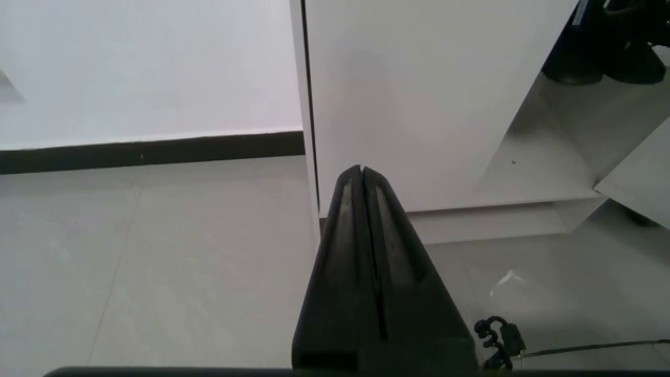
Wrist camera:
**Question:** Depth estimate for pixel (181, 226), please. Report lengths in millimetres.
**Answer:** approximately 593 mm

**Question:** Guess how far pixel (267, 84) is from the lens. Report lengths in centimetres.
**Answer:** approximately 56.4 cm

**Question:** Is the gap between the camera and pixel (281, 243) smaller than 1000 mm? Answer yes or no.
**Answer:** yes

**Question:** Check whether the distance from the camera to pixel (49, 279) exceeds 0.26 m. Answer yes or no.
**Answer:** yes

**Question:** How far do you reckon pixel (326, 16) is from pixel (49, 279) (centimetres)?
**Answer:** approximately 59.8 cm

